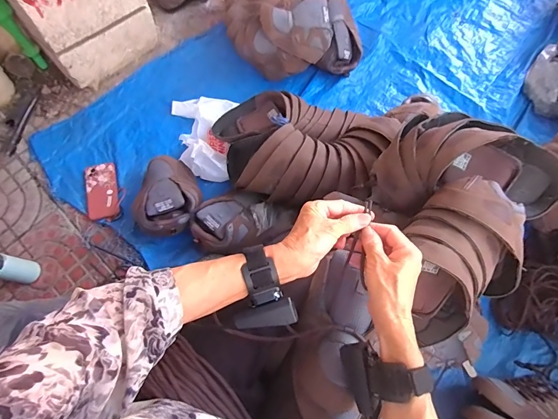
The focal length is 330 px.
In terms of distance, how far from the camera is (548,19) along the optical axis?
4.272 feet

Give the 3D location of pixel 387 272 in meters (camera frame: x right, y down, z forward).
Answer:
(0.114, 0.066, 0.349)

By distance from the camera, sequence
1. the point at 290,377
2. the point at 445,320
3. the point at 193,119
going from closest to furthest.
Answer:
the point at 290,377, the point at 445,320, the point at 193,119

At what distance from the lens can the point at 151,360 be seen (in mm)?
304

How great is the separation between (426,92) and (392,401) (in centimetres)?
105.7

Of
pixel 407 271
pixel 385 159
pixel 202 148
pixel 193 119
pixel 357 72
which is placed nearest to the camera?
pixel 407 271

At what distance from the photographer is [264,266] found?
0.349 m

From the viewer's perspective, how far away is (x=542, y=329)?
0.779 m

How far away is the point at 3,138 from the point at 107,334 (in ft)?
3.340

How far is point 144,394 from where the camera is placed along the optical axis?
380mm

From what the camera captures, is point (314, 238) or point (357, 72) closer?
point (314, 238)

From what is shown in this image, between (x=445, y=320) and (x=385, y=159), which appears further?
(x=385, y=159)

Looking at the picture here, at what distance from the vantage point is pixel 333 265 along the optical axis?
44.8cm

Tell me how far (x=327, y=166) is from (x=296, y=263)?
1.434 feet

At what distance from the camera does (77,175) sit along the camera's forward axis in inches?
37.53

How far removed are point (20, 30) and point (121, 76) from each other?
281 mm

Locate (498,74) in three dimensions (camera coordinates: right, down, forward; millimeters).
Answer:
(745, -457, 1158)

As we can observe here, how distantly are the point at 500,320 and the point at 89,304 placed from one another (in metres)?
0.894

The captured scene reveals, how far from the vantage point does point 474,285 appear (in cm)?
47.9

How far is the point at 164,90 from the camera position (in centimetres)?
107.3

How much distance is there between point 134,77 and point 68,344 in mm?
1040

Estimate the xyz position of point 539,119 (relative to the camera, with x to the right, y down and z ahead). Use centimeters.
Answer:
(86.7, -29.8, 113.1)

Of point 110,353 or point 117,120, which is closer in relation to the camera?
point 110,353
